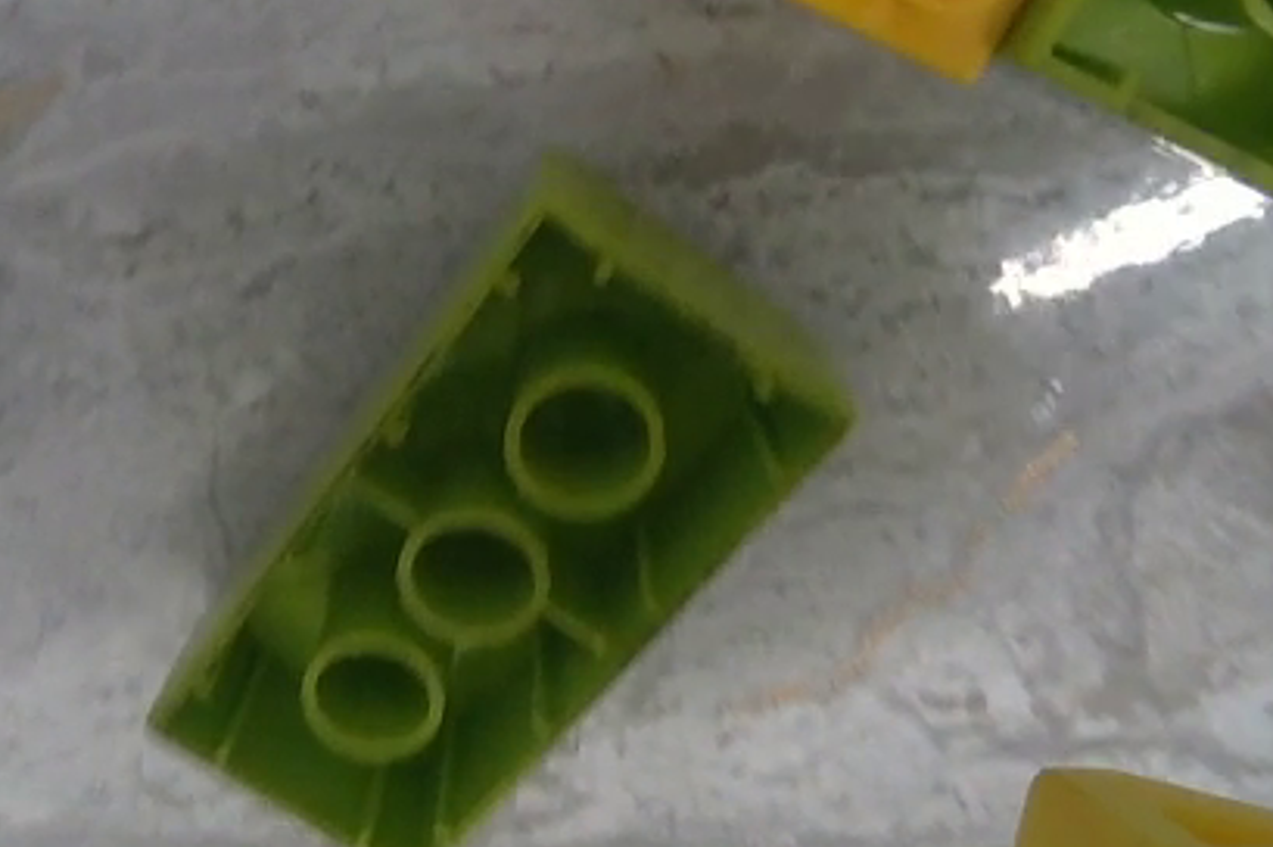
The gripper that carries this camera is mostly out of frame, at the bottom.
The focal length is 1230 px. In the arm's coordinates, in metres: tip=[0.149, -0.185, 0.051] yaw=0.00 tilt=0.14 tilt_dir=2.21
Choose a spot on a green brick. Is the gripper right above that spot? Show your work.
Green brick: at (605, 409)
Where the gripper would land: (495, 666)
Gap right in the picture ≈ 0.010 m
Gap up in the picture ≈ 0.026 m
Picture right, in the arm's axes = (cos(yaw), sin(yaw)) = (cos(0.00), sin(0.00)) = (1.000, 0.000)
Picture up, in the arm's axes = (-sin(yaw), cos(yaw)) = (0.000, 1.000)
Move = gap right × picture right + gap up × picture up = 0.010 × (1.000, 0.000) + 0.026 × (0.000, 1.000) = (0.010, 0.026) m
New position = tip + move = (0.149, -0.185) + (0.010, 0.026) = (0.159, -0.159) m
Length of the move = √(0.010² + 0.026²) = 0.028 m
Lined up (within 0.02 m)? 0.028 ≥ 0.02, so no
